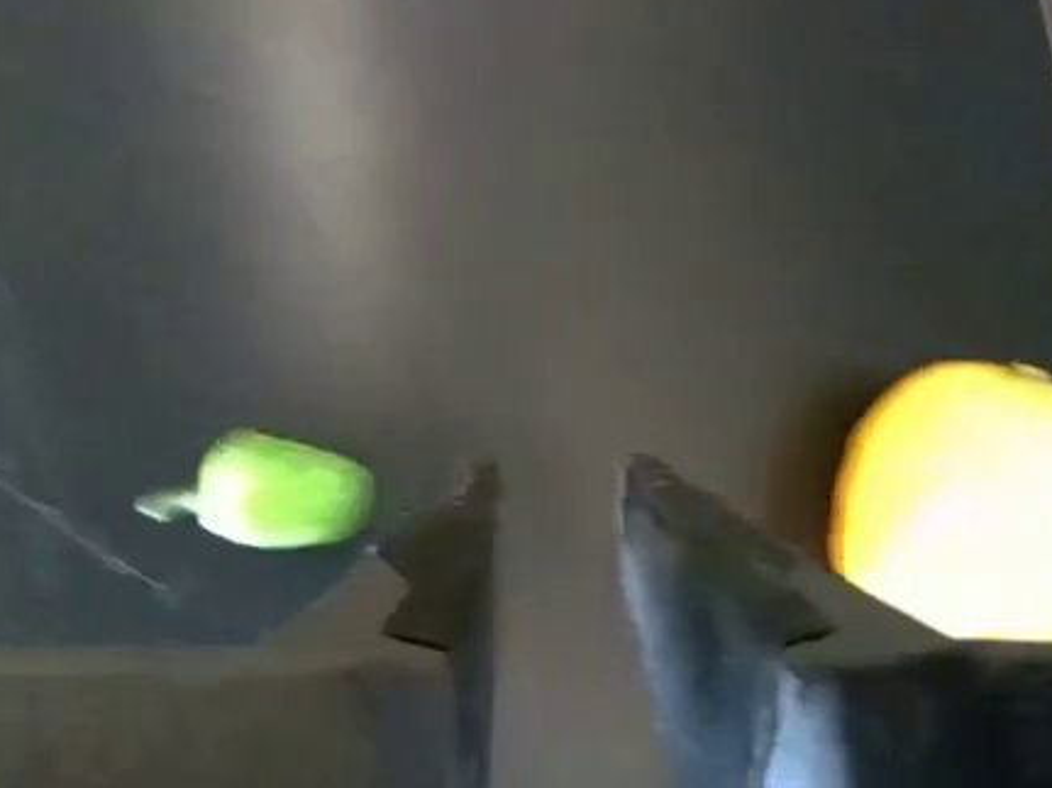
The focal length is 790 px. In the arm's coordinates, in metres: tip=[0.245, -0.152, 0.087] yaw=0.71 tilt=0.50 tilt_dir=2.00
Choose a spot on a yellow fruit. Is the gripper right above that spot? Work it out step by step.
Yellow fruit: at (984, 503)
Going straight down, the gripper lands at: (485, 479)
Error right in the picture ≈ 0.106 m
Error up in the picture ≈ -0.005 m
Picture right, in the arm's axes = (cos(yaw), sin(yaw)) = (cos(0.71), sin(0.71)) = (0.758, 0.652)
Picture up, in the arm's axes = (-sin(yaw), cos(yaw)) = (-0.652, 0.758)
Move = error right × picture right + error up × picture up = 0.106 × (0.758, 0.652) + (-0.005) × (-0.652, 0.758) = (0.084, 0.065) m
Target = tip + move = (0.245, -0.152) + (0.084, 0.065) = (0.329, -0.087) m
Length of the move = √(0.084² + 0.065²) = 0.106 m
Lined up (within 0.02 m)? 0.106 ≥ 0.02, so no
